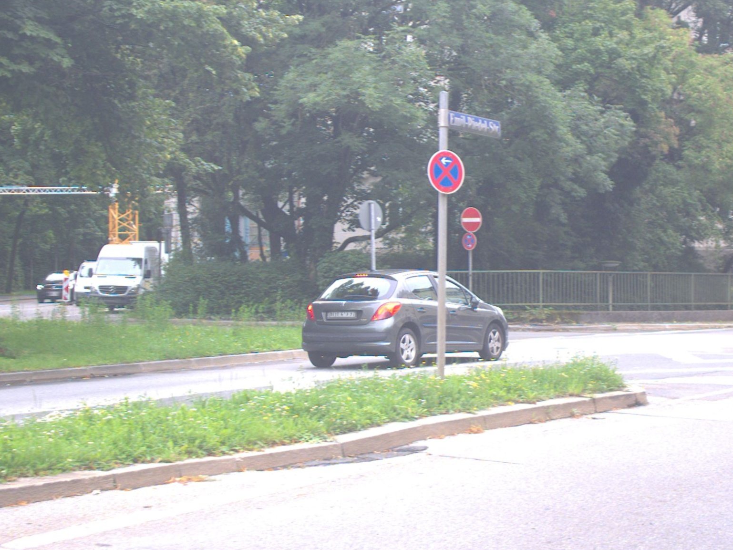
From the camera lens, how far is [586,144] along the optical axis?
3914 centimetres

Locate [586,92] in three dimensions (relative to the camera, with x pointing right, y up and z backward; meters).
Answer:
(5.81, 4.77, -43.09)

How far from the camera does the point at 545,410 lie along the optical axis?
15.3 metres

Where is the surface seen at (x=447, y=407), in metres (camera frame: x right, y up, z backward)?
(0.71, -1.16, -14.39)

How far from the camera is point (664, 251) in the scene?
53018mm

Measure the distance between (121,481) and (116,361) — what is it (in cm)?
1439

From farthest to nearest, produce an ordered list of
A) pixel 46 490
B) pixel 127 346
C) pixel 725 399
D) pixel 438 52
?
pixel 438 52 → pixel 127 346 → pixel 725 399 → pixel 46 490

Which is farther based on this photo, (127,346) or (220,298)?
(220,298)

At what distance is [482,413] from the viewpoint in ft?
48.1

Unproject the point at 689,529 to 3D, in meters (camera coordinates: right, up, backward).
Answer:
(1.86, -1.45, -9.38)

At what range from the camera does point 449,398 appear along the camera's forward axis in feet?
47.5

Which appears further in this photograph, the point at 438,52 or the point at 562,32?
the point at 562,32

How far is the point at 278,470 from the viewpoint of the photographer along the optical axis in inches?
464

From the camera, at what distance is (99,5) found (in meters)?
25.1

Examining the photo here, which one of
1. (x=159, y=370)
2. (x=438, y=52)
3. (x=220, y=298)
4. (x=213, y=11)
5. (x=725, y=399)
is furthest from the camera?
(x=220, y=298)

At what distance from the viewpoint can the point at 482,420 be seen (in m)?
14.3

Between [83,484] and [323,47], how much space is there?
34764mm

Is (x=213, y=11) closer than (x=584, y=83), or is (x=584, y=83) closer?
(x=213, y=11)

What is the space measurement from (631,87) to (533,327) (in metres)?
8.44

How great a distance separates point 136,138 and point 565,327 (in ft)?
53.9

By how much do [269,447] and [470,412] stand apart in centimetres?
300

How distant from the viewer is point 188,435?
11.6 meters

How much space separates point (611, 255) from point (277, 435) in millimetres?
39390
